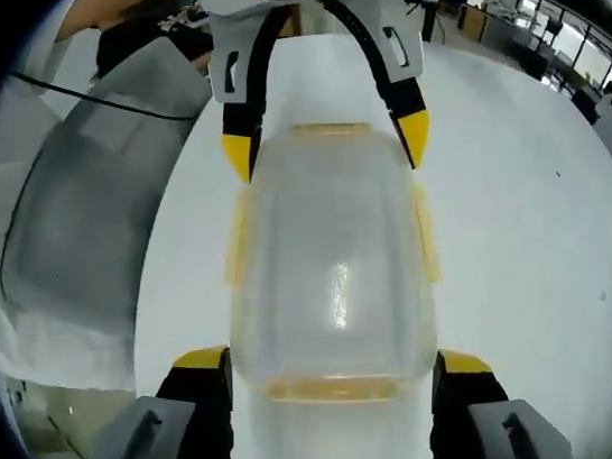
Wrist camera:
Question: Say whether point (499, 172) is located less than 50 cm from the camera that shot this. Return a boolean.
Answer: True

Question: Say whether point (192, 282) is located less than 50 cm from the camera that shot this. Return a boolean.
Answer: True

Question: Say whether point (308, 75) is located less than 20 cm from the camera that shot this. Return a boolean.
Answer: False

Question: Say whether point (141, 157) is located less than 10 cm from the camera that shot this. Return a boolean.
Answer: False

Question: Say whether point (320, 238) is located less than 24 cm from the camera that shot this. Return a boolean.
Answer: True

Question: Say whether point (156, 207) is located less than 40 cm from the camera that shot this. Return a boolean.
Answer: True

